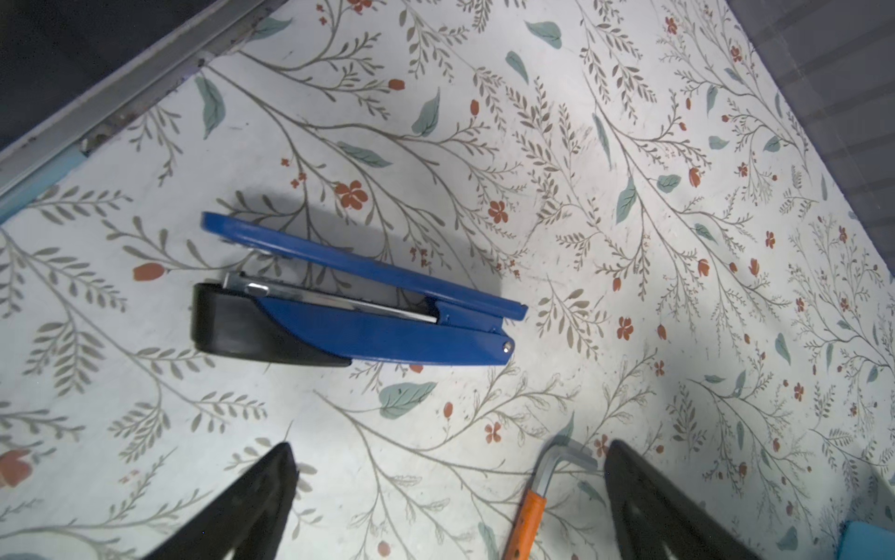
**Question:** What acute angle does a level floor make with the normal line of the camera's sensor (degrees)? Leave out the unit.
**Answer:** 69

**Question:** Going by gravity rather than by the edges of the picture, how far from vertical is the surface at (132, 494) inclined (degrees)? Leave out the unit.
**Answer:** 90

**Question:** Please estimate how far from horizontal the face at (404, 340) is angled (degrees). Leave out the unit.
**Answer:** 6

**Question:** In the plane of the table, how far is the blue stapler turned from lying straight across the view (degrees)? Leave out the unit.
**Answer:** 13

